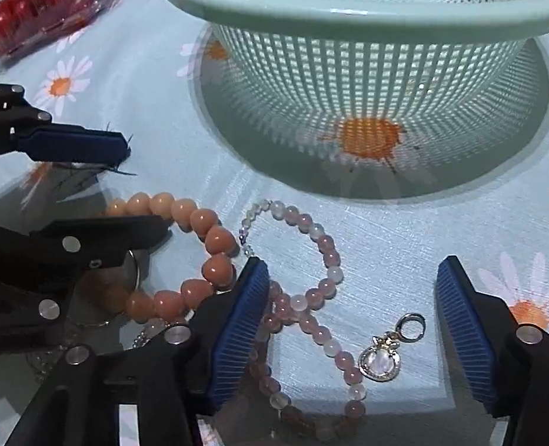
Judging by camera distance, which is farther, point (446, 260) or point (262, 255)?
point (262, 255)

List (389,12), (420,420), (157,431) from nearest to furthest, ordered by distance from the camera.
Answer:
(157,431), (389,12), (420,420)

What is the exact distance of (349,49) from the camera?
0.10 meters

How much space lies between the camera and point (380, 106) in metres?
0.14

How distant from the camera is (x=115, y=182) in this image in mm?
166

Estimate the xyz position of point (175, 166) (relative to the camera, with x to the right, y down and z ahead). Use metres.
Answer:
(-0.047, -0.025, 0.165)

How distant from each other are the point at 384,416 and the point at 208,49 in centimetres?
20.5

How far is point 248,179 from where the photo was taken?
155 mm

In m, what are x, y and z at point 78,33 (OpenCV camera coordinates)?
(-0.181, -0.152, 0.251)

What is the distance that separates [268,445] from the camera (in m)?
0.10

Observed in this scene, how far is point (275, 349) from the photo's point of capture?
12.1cm

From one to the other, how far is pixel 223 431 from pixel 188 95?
159 millimetres

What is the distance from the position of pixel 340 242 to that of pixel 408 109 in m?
0.06

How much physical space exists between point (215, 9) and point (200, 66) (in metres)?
0.10

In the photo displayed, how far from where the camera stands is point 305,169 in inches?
5.96

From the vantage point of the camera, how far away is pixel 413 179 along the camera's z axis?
0.14 metres

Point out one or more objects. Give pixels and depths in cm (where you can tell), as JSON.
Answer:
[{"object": "pink-and-white bead bracelet", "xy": [318, 293]}, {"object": "silver pendant", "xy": [383, 360], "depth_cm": 11.3}]

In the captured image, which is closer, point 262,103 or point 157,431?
point 157,431
